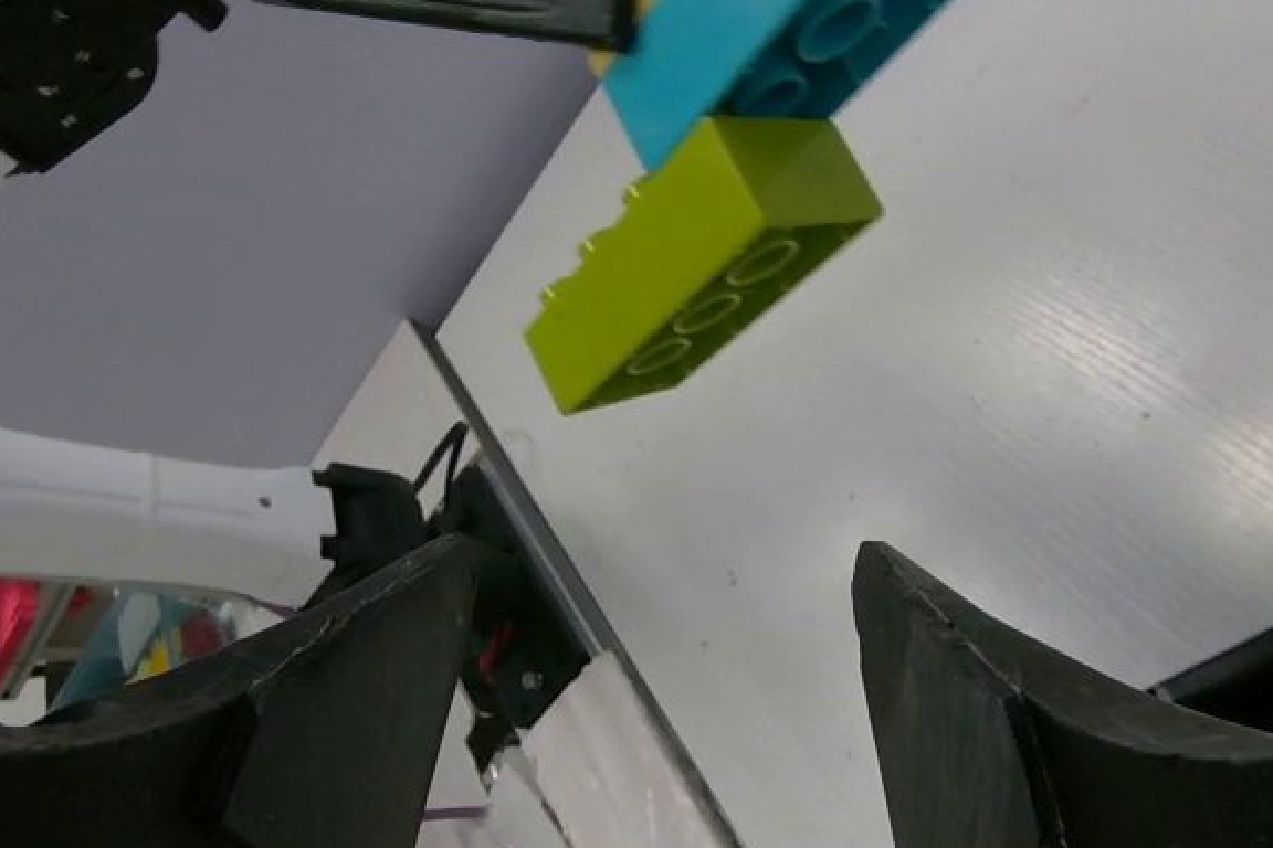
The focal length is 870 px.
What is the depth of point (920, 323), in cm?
44.7
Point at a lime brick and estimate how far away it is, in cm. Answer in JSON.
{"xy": [708, 255], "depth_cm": 13.1}
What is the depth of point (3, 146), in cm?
24.2
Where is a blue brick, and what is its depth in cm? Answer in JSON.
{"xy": [818, 14], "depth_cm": 11.4}
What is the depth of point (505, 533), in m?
0.60
